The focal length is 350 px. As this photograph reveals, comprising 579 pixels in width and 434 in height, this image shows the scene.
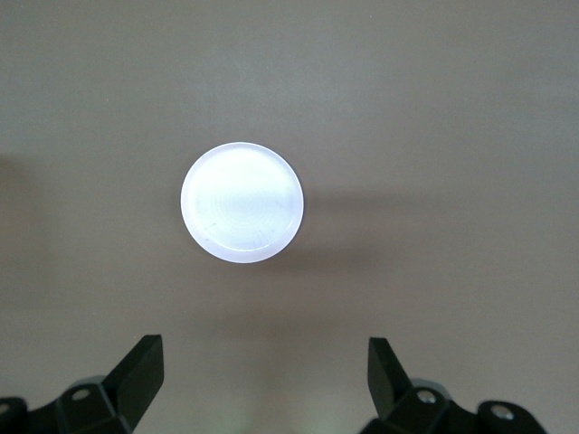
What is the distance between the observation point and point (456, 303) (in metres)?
0.572

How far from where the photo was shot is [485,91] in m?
0.505

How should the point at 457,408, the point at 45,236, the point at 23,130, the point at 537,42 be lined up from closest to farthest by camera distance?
the point at 457,408 → the point at 537,42 → the point at 23,130 → the point at 45,236

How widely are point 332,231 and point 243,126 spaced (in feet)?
0.689

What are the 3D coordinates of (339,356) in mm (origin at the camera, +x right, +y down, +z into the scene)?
(82, 236, 595)

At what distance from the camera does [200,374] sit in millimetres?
606

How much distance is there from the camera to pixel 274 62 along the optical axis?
1.640ft

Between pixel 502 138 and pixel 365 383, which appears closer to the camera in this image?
pixel 502 138

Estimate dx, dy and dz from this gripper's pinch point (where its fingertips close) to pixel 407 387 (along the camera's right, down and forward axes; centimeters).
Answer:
(4.9, -0.4, -5.0)

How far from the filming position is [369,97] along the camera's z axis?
50.8cm

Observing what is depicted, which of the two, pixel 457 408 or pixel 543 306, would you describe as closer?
pixel 457 408

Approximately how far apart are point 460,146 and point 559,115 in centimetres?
14.9

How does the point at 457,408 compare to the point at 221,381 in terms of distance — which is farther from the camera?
the point at 221,381

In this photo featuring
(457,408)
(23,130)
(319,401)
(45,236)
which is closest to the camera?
(457,408)

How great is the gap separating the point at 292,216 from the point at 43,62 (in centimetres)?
42.5

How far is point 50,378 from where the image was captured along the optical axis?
611 millimetres

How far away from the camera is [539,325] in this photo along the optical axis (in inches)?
22.73

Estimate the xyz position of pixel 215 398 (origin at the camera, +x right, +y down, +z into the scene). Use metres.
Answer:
(-0.135, 0.319, 0.616)

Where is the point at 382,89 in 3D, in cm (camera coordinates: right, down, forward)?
(13.1, -18.8, 50.6)

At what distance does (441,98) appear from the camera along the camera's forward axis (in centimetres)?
50.7

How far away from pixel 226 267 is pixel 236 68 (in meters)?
0.303

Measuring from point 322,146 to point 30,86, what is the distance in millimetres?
438

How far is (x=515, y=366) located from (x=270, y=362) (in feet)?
1.372

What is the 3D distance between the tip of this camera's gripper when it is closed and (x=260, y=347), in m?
0.461

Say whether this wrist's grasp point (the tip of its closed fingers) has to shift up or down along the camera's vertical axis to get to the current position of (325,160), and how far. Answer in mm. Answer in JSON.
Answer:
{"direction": "up", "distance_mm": 147}

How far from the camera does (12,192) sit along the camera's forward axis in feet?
1.777

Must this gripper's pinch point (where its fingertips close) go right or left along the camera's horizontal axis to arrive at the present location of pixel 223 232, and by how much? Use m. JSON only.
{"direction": "left", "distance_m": 0.097}
